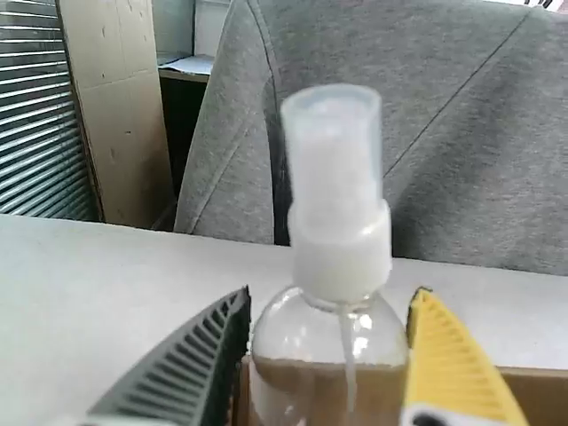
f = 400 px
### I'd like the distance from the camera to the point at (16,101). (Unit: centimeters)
80.0 cm

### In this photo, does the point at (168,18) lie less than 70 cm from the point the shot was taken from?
no

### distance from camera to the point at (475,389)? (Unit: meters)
0.082 m

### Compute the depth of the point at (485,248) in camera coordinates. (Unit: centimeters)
35.6 cm

